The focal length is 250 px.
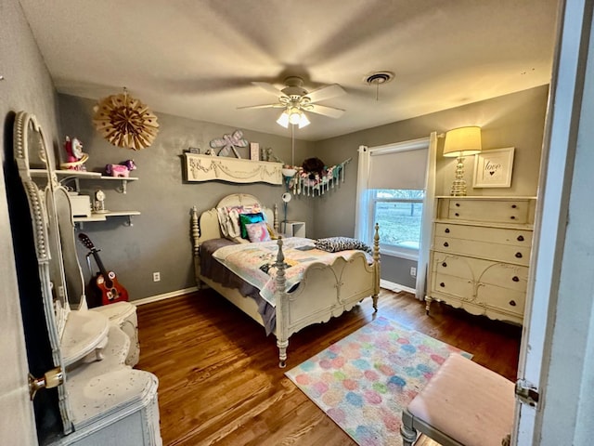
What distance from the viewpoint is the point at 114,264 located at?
292 cm

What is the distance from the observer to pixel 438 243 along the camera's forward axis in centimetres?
278

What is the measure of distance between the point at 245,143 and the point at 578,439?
3970 millimetres

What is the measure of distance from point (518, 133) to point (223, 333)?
11.7 feet

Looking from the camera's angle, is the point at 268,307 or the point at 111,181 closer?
the point at 268,307

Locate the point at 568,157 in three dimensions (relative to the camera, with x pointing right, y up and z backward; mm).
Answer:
(444, 107, -407)

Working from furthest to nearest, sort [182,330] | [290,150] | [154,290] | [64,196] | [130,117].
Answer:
[290,150] → [154,290] → [182,330] → [130,117] → [64,196]

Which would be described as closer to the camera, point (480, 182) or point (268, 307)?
point (268, 307)

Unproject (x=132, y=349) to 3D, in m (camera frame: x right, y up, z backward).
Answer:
(-1.22, -0.94, -1.84)

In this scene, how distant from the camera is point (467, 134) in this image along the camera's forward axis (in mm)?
2584

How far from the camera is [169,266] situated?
3.32 meters

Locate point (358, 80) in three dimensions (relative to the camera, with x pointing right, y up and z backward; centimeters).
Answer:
(55, 127, -222)

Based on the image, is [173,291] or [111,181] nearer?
[111,181]

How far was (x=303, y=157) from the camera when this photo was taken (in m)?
4.65

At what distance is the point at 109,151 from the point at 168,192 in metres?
0.74

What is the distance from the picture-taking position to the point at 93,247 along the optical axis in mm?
2561

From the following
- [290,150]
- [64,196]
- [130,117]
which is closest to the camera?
[64,196]

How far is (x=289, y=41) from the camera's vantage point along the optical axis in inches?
65.2

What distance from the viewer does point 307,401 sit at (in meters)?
1.68

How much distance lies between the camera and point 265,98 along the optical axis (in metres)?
2.64

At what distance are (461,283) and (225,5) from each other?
306cm

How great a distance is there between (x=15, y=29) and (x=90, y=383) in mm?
1665

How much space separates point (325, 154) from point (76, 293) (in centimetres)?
393
